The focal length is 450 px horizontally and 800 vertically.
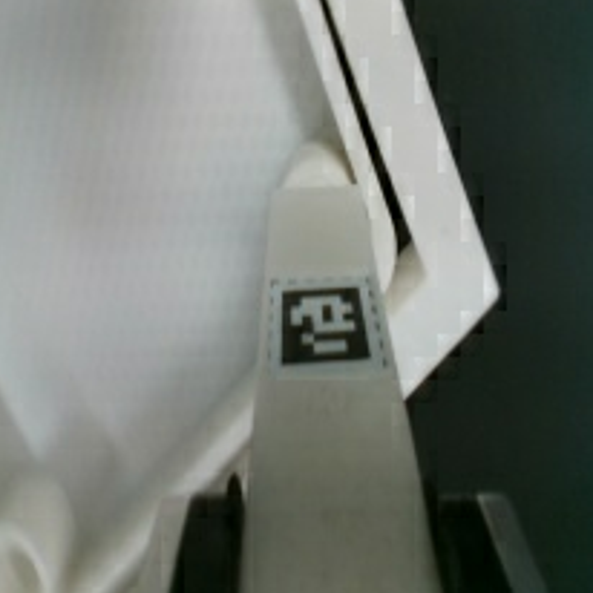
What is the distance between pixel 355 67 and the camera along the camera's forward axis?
0.157 metres

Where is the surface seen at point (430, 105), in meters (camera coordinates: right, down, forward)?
(0.047, -0.038, 0.158)

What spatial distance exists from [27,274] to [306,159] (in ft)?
0.424

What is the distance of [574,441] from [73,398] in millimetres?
235

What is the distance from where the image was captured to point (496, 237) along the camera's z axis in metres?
0.195

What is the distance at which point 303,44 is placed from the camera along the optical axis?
0.182m

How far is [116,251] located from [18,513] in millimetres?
92

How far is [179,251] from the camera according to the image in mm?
201

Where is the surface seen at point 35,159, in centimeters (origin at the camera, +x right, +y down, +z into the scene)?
(-11.1, -3.3, 19.6)

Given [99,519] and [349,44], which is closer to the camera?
[349,44]

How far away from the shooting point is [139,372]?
213 mm

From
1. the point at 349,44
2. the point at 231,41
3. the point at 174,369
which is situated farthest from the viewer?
the point at 174,369

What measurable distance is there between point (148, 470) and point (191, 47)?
0.375 ft

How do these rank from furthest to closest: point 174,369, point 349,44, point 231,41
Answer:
point 174,369 → point 231,41 → point 349,44

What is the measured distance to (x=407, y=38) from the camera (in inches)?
6.07

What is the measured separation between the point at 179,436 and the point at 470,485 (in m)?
0.140

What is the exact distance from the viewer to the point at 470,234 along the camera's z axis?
6.55 inches

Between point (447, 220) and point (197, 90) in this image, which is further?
point (197, 90)

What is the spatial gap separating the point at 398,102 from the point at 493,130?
0.054m

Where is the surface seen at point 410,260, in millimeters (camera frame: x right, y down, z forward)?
(43, -8, 172)

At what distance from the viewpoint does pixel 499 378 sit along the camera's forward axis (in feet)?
0.681

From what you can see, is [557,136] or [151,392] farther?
[151,392]

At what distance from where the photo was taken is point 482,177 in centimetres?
19.0
